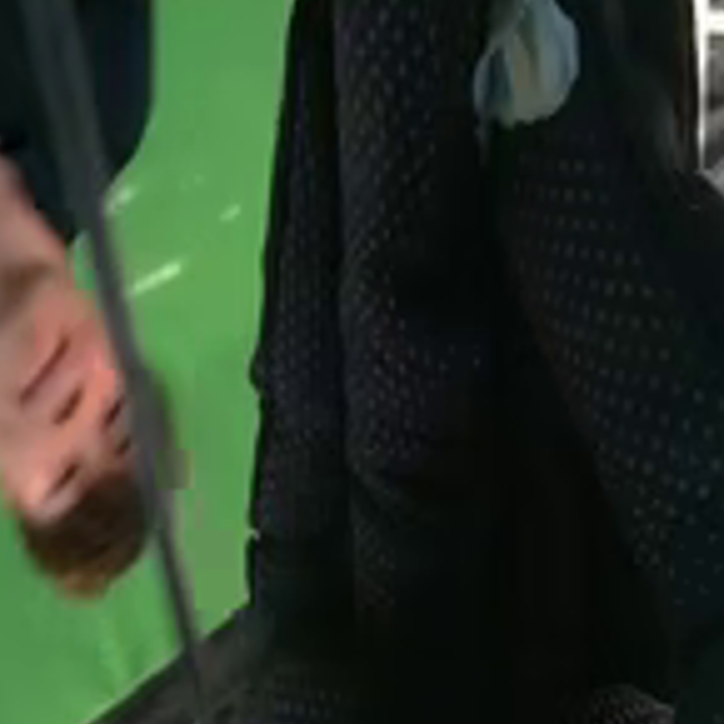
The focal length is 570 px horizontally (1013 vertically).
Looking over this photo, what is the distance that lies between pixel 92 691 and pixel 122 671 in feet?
0.23

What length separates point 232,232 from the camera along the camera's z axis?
1461 mm

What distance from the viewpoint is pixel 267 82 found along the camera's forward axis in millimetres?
1413

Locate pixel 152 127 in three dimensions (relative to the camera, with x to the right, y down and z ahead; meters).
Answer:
(-0.451, -0.289, 1.303)

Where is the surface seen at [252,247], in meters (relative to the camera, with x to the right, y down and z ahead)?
(-0.275, -0.166, 1.499)

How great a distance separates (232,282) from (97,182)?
44.45 inches

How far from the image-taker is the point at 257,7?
135.4cm

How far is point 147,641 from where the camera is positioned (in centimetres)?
159.2

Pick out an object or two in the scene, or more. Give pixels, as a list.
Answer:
- pale flower (531, 57)

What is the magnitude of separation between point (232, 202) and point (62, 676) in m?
0.77

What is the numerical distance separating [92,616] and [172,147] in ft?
2.26

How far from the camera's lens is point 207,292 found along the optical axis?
1462 mm

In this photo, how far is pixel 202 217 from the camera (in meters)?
1.41

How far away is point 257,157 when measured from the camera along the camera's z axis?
1447 mm

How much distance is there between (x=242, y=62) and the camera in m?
1.37
